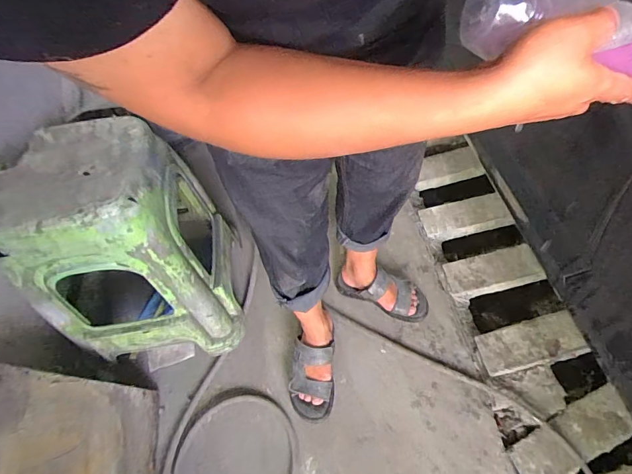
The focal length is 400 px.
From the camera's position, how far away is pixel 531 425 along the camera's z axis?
0.92m

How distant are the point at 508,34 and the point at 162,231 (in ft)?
2.20

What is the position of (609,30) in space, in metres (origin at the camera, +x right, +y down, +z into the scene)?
(0.202, -0.142, 0.259)

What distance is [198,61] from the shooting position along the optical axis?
265mm

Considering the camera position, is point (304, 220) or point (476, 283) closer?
point (304, 220)

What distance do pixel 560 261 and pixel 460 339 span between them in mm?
351

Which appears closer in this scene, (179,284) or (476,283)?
(179,284)

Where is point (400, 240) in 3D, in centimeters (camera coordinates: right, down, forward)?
(26.1, 1.1, 120.3)

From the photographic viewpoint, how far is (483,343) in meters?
1.01

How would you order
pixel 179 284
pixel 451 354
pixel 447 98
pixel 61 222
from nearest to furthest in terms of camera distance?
1. pixel 447 98
2. pixel 61 222
3. pixel 179 284
4. pixel 451 354

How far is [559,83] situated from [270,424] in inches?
36.35

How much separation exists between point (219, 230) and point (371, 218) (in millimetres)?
447

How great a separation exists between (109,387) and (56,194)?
1.472ft

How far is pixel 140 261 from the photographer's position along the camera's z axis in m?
0.79

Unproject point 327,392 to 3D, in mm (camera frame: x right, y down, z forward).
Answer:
(31, 370, 952)

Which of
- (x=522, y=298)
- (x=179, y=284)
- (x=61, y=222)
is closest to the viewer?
(x=61, y=222)

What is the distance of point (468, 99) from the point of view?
271 mm

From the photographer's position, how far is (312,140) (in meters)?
0.29

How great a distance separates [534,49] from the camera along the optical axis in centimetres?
25.6

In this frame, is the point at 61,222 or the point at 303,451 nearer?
the point at 61,222

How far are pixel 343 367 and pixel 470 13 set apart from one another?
2.822 ft

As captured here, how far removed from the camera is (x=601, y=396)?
931mm

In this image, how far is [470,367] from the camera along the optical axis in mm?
968
